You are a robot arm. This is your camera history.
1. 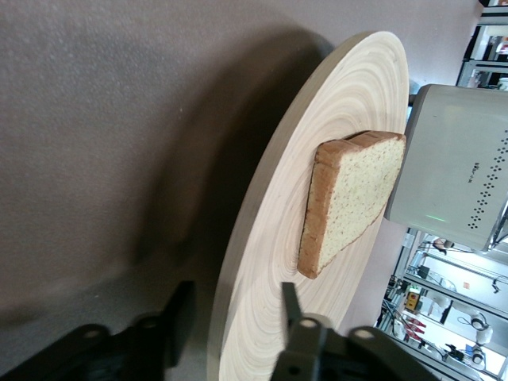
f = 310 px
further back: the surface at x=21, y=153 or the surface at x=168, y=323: the surface at x=168, y=323
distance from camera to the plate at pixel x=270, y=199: 0.13 m
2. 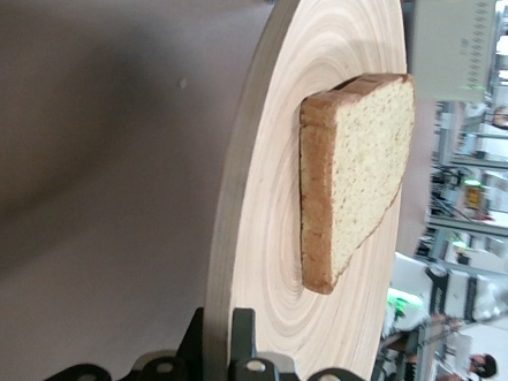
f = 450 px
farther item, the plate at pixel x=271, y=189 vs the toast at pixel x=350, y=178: the toast
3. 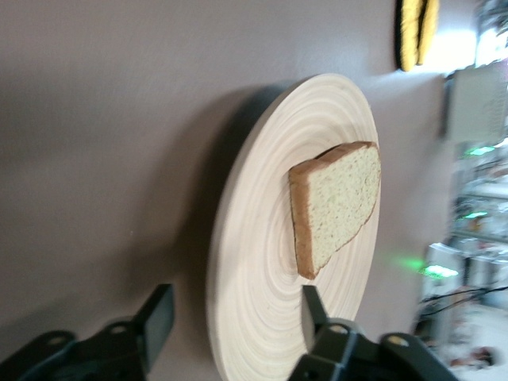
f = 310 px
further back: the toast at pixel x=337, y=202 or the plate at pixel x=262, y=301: the toast
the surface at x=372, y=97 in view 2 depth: 0.25 m
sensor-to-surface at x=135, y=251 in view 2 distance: 0.30 m
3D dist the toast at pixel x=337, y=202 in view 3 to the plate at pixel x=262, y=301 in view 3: 0.12 m
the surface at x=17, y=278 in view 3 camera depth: 0.13 m
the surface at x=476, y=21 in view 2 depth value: 0.86 m
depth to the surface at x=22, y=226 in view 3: 0.13 m
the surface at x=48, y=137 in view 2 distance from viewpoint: 0.23 m
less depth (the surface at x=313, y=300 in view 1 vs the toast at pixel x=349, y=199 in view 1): the toast at pixel x=349, y=199 in view 1
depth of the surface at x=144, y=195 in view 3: 0.18 m
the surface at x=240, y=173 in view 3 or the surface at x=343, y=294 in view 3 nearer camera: the surface at x=240, y=173 in view 3
